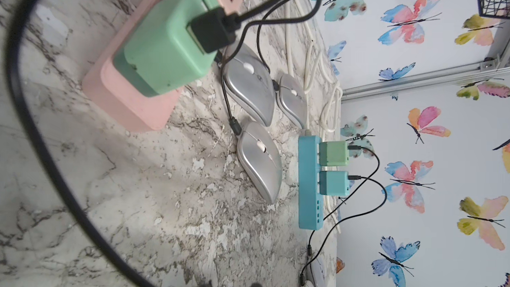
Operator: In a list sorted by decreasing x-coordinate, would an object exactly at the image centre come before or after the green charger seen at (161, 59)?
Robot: before
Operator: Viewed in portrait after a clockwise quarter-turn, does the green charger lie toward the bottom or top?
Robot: top
